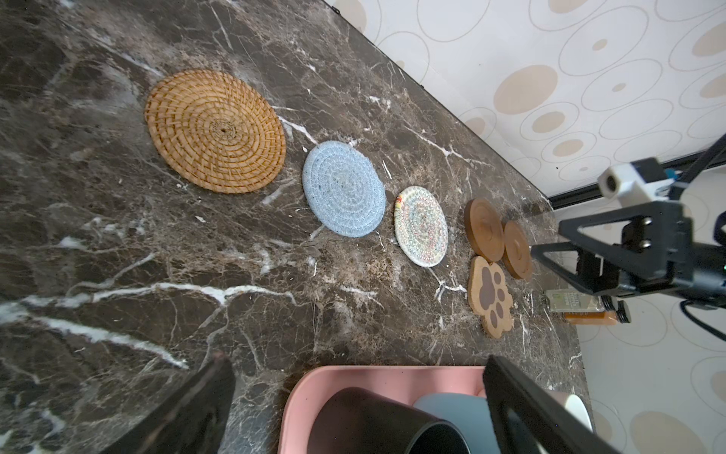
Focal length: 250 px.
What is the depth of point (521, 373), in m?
0.083
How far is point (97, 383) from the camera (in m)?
0.147
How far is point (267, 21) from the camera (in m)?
0.280
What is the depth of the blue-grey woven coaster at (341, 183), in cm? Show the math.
Real size ≈ 10.5 cm
Edges: (318, 144), (366, 233)
Size in pixels = √((366 − 318)² + (233 − 144)²) = 101 px
Distance = focal length × real size / size in pixels = 250 × 10.5 / 101 = 26.0 cm
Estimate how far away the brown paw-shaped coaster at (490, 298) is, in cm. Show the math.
Real size ≈ 12.5 cm
Edges: (476, 256), (501, 334)
Size in pixels = √((501 − 476)² + (334 − 256)²) = 82 px
Distance = focal length × real size / size in pixels = 250 × 12.5 / 82 = 38.1 cm
